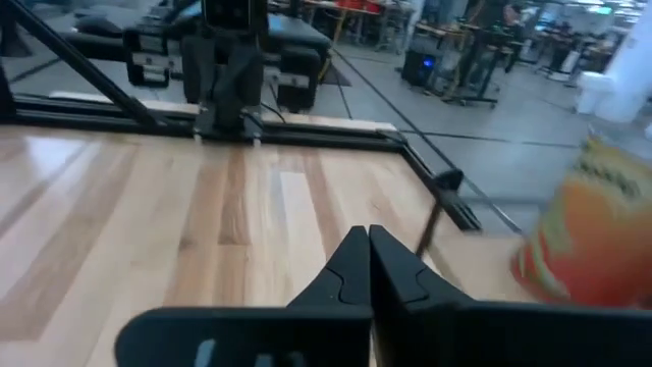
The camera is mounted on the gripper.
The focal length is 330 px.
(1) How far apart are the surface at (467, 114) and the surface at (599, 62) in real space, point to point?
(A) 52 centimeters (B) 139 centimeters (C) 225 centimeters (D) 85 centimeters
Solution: C
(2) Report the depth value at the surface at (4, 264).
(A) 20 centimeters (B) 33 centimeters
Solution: B
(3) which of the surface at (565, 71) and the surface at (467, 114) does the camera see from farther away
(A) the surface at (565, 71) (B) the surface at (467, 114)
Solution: A
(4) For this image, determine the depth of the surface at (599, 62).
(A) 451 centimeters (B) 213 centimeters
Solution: A
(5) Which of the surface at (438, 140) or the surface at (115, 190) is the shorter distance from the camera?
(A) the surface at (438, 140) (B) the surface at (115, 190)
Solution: B
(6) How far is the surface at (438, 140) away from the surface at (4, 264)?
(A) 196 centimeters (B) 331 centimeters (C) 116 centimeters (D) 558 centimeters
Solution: B
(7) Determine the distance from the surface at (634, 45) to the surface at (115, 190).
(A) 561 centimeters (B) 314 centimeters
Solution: A
